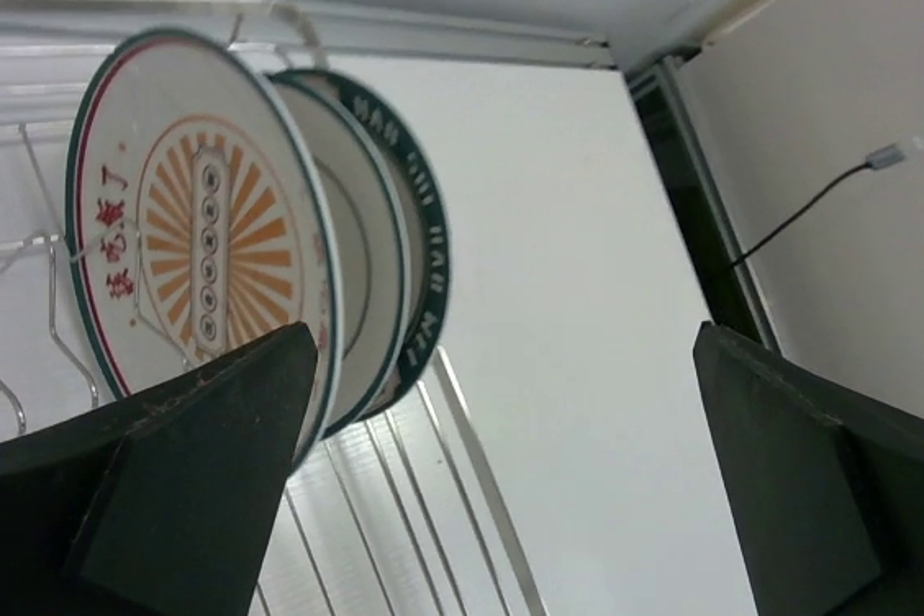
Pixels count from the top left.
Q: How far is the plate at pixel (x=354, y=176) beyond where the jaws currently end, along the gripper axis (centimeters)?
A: 12.8
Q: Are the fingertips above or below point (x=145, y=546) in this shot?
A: above
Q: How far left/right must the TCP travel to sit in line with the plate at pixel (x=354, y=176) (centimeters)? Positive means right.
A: -7.0
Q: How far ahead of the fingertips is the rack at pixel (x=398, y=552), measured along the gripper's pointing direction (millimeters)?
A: 35
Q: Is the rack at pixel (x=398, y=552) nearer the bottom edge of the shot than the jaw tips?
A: yes
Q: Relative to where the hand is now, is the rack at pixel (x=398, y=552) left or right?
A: left
